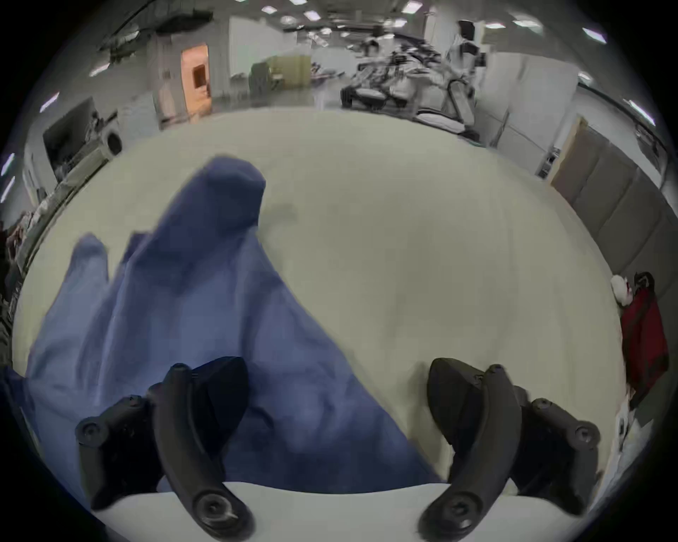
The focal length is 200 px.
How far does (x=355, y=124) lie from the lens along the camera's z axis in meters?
0.327

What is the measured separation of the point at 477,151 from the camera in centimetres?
35.3

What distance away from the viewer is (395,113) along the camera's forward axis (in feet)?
7.491

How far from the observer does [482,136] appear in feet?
6.769

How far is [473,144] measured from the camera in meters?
0.394

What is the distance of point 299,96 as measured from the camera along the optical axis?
2.991m
